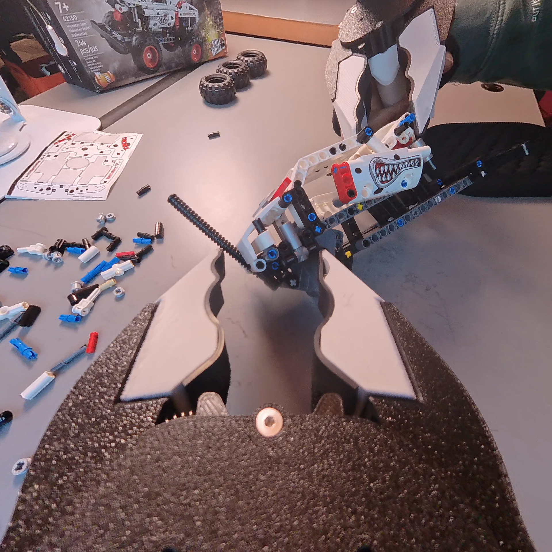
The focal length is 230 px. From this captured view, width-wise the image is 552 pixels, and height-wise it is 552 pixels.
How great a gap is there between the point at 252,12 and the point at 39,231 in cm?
64.3

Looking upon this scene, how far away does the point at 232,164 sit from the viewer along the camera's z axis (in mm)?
288

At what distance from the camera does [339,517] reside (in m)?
0.040

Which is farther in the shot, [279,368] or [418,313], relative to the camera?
[418,313]

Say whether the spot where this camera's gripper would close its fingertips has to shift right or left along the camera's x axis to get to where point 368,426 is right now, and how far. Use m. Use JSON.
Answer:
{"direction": "right", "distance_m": 0.021}

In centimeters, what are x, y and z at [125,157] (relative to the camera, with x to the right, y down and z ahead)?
(-19.0, -14.9, 29.2)

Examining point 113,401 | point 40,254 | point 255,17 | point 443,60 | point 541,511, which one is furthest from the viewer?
point 255,17

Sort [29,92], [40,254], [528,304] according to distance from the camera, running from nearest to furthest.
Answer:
[528,304] < [40,254] < [29,92]

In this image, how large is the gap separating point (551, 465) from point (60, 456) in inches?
9.33

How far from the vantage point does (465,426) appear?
0.182 ft

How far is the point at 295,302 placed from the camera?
0.191m

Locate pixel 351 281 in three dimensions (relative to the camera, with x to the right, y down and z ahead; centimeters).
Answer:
(3.4, 0.3, 10.6)

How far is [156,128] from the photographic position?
33.0 cm

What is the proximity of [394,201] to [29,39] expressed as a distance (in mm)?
2454

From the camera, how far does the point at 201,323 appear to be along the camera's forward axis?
0.083m

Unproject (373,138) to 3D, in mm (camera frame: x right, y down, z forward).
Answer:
(64, -90, 152)

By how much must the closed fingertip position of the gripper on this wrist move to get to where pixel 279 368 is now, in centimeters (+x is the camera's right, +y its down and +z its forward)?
(0.3, 8.0, 1.2)

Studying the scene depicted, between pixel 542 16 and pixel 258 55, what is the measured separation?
0.379 m

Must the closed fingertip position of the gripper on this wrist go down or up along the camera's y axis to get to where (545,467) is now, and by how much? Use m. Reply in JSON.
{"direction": "down", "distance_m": 0.127}

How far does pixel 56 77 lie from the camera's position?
144.0 cm

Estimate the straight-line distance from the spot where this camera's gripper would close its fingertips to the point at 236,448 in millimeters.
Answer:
116

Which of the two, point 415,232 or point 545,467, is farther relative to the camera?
point 415,232

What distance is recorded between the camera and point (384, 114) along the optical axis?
0.244 m

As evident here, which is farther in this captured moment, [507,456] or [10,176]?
[10,176]

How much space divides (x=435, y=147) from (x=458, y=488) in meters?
0.343

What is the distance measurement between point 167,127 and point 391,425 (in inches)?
16.30

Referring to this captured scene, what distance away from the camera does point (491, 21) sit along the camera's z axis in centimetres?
22.0
